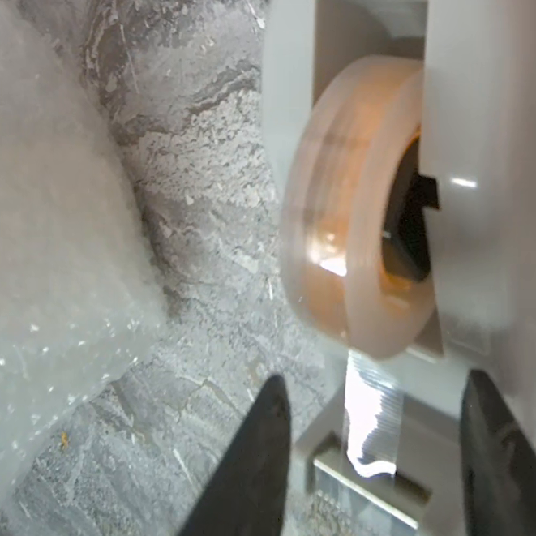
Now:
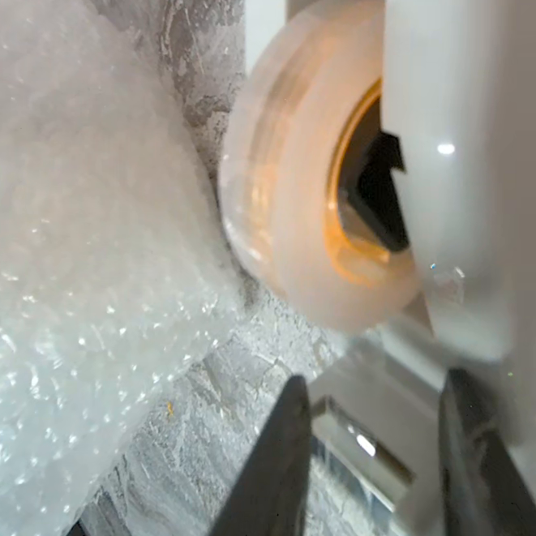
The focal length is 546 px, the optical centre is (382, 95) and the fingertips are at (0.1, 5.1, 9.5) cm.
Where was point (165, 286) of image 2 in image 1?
[91, 303]
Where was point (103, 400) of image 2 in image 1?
[13, 425]
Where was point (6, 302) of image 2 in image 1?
out of view
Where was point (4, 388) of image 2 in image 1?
out of view
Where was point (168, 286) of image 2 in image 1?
[94, 303]
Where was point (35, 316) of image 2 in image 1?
out of view
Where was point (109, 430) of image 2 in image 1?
[12, 458]
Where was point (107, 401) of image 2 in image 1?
[18, 426]
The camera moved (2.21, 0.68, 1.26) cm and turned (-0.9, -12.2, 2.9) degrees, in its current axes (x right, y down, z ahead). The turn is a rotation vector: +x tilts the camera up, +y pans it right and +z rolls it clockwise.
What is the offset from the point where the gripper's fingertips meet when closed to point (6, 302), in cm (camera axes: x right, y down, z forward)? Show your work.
Same point in image 1: out of view, so can't triangulate
Depth by eye ≈ 15.4 cm
Right of the camera ≈ -10.6 cm
Down from the camera ≈ 5.5 cm
From the fingertips = (right, down, depth) − fingertips = (-10.6, 5.5, 15.4) − (0.1, 5.1, 9.5) = (-10.7, 0.4, 5.9) cm
Would the fingertips close on that exact spot? no
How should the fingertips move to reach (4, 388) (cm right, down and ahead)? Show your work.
Same point in image 1: out of view, so can't triangulate
Depth by eye ≈ 15.5 cm
Right of the camera ≈ -10.7 cm
Down from the camera ≈ 7.8 cm
From the fingertips = (right, down, depth) − fingertips = (-10.7, 7.8, 15.5) − (0.1, 5.1, 9.5) = (-10.8, 2.7, 6.0) cm
Would the fingertips close on that exact spot? no
